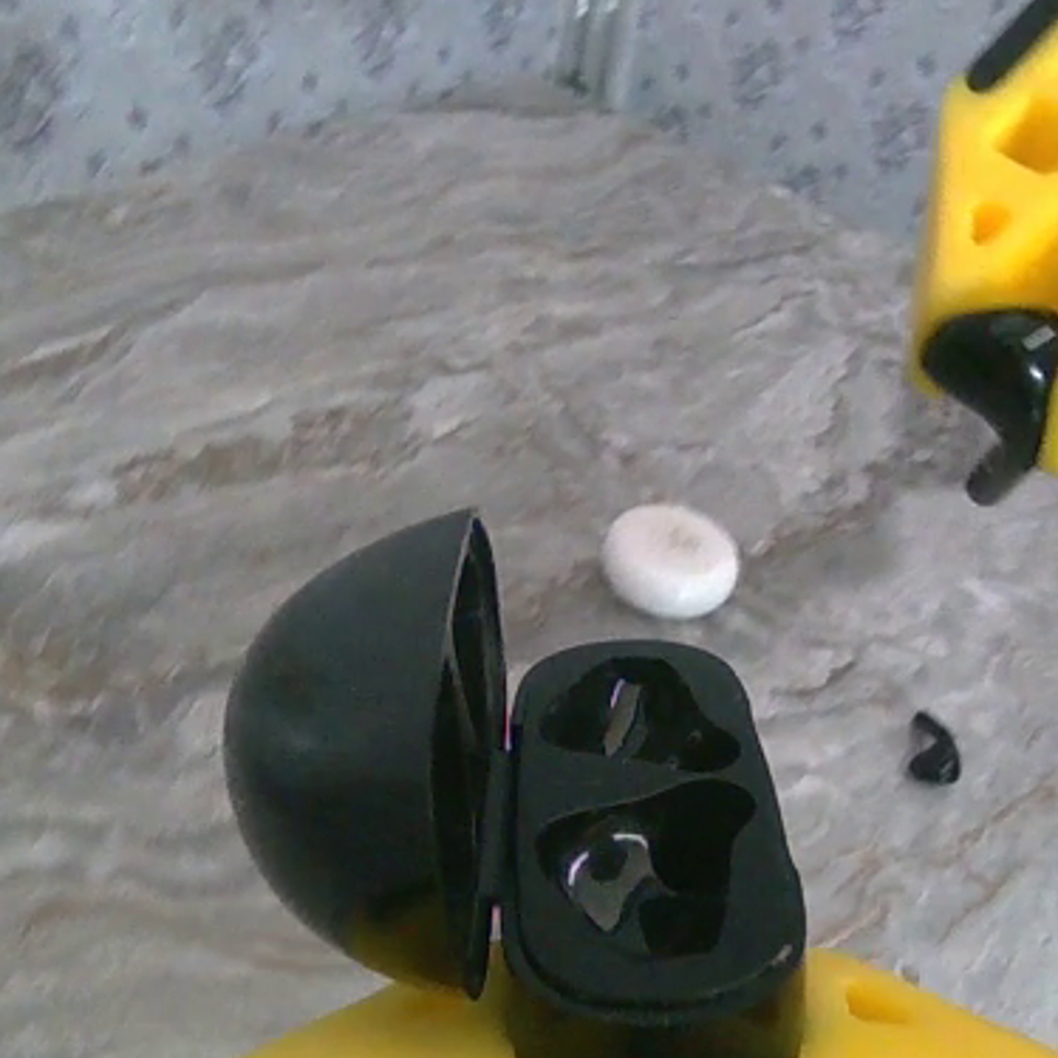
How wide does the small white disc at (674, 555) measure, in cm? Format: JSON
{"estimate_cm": 5}
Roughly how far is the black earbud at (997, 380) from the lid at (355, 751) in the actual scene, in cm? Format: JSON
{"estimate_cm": 9}
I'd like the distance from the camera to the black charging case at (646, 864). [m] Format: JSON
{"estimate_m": 0.08}
